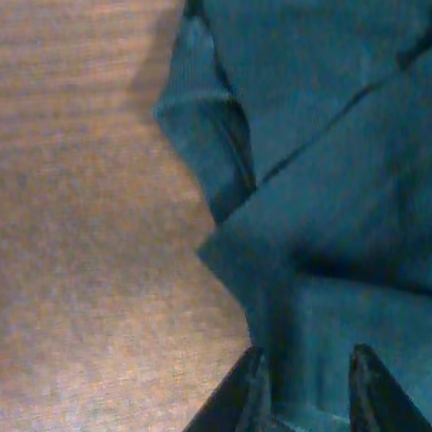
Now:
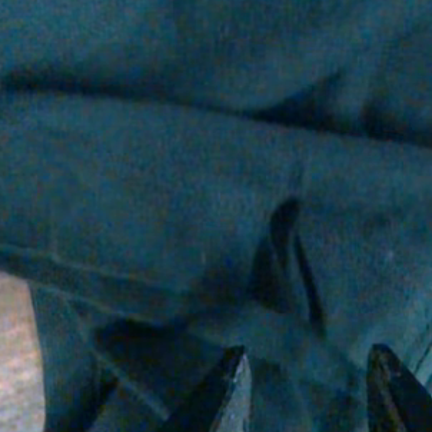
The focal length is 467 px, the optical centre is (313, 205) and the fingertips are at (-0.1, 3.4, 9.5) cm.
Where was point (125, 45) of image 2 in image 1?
[360, 230]
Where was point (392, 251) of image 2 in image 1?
out of view
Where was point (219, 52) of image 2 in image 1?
out of view
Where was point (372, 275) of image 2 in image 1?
out of view
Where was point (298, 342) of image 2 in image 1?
out of view
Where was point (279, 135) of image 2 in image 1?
out of view
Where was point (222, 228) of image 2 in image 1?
[430, 392]
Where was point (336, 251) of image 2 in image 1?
out of view
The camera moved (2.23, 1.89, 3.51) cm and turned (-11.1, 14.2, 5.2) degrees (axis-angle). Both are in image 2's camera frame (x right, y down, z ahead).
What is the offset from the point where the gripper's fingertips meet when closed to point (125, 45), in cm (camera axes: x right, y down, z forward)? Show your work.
In image 1: (360, 230)
Lens distortion: small
Without the rotation = (360, 230) rotated by (11.1, -14.2, -5.2) degrees = (241, 140)
Disparity in x = 241 − 125 = 116 px
Pixels from centre = 241 − 313 = -72 px
Depth = (focal length × move right − pixels from centre × move ahead) / disparity = (467 × 2.23 − (-72) × 3.51) / 116 = (1041.41 − (-252.72)) / 116 = 1294.13 / 116 = 11.2 cm
Right of the camera = (x − centre x) × depth / focal length = (125 − 313) × 11.2 / 467 = -4.5 cm
Down from the camera = (y − centre y) × depth / focal length = (45 − 205) × 11.2 / 467 = -3.8 cm
Offset = (right, down, depth) − fingertips = (-4.5, -3.8, 11.2) − (-0.1, 3.4, 9.5) = (-4.4, -7.2, 1.7) cm
Would the fingertips close on that exact spot? no
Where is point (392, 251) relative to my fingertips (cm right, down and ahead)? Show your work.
In image 1: out of view, so can't triangulate
Depth ≈ 12.8 cm
Right of the camera = (x − centre x) × depth / focal length = (392 − 313) × 12.8 / 467 = 2.2 cm
Down from the camera = (y − centre y) × depth / focal length = (251 − 205) × 12.8 / 467 = 1.3 cm
Offset = (right, down, depth) − fingertips = (2.2, 1.3, 12.8) − (-0.1, 3.4, 9.5) = (2.3, -2.1, 3.3) cm
Would the fingertips close on that exact spot? no
